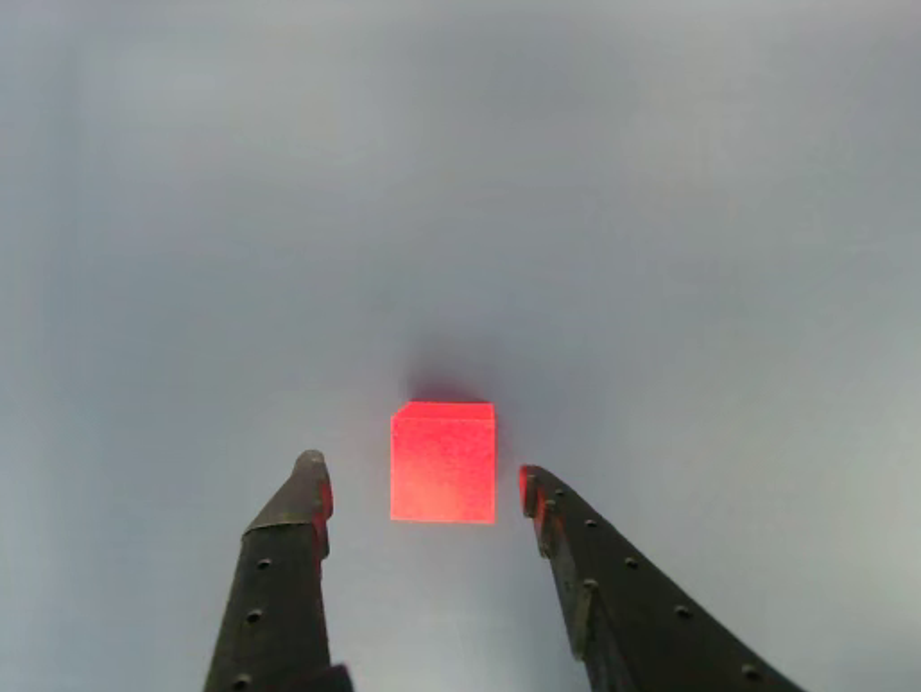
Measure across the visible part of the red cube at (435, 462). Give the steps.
Physical size ≈ 3.1 cm
Opposite edges: (391, 462), (493, 462)
Size in pixels = 493 − 391 = 102 px
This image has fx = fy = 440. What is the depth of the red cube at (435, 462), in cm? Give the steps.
Distance from the camera = focal length × physical size / size in pixels = 440 × 3.1 / 102 = 13.4 cm
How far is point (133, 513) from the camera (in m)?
0.18
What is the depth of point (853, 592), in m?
0.17
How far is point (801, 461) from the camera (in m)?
0.17
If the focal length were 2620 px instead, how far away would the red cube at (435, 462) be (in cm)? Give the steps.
Distance from the camera = focal length × physical size / size in pixels = 2620 × 3.1 / 102 = 79.6 cm
